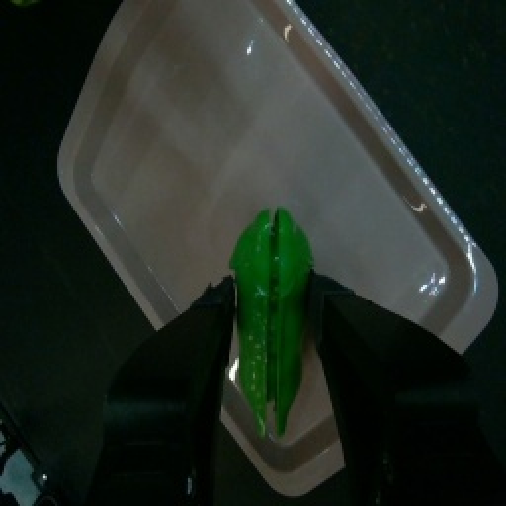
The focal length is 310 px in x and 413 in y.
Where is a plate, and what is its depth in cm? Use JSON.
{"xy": [190, 119], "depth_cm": 17.9}
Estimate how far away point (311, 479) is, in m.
0.178
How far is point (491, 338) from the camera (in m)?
0.139
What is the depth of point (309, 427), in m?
0.185
